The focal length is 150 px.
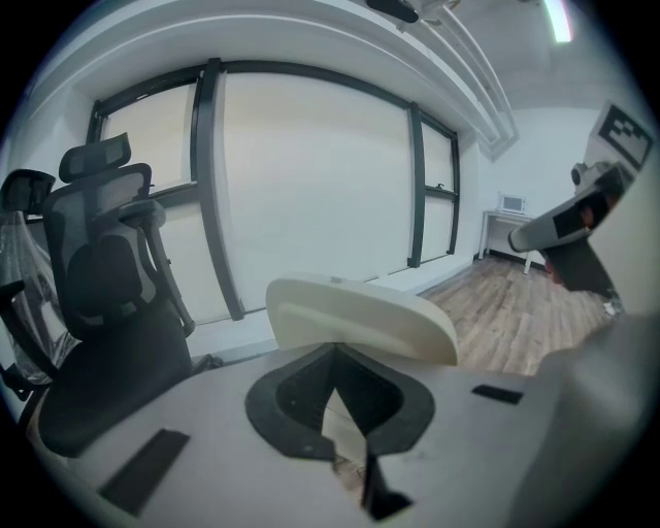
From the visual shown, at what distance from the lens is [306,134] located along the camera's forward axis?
0.837 m

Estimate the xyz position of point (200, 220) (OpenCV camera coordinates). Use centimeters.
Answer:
(-74.7, -25.7, 72.4)

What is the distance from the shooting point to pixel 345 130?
92.2 centimetres

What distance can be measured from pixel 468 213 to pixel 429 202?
2.326 ft

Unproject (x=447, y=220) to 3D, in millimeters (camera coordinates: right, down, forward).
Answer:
(1493, -575, 1695)

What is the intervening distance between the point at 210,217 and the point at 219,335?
0.678 m

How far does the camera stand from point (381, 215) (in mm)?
1239

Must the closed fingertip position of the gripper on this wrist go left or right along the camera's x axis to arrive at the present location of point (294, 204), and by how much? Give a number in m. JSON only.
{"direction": "left", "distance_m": 0.241}

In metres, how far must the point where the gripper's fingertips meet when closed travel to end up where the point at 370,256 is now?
1.251

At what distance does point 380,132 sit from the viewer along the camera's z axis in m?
1.024

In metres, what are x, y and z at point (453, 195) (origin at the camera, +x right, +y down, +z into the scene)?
(1.568, -0.891, 1.601)

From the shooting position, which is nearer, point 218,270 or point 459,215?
point 218,270

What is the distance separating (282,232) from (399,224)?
1.043 m

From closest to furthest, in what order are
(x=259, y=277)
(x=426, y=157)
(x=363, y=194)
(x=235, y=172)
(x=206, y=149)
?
(x=206, y=149) < (x=235, y=172) < (x=259, y=277) < (x=363, y=194) < (x=426, y=157)

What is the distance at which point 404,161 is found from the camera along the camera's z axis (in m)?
1.194

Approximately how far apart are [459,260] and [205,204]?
250.4 centimetres

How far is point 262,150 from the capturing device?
769mm

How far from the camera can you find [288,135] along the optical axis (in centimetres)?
79.8

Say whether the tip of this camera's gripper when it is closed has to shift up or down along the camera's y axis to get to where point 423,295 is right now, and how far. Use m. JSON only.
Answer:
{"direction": "down", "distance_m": 0.203}

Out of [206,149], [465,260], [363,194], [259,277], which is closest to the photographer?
[206,149]

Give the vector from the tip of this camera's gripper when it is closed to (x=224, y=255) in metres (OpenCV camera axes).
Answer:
(-0.610, -0.107, 0.672)

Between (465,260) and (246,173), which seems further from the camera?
(465,260)

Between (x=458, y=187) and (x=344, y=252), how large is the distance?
1.835m

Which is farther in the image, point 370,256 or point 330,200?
point 370,256

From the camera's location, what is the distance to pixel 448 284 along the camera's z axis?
1.303 meters

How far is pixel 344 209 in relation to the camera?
109.6 centimetres

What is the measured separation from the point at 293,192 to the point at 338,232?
424 mm
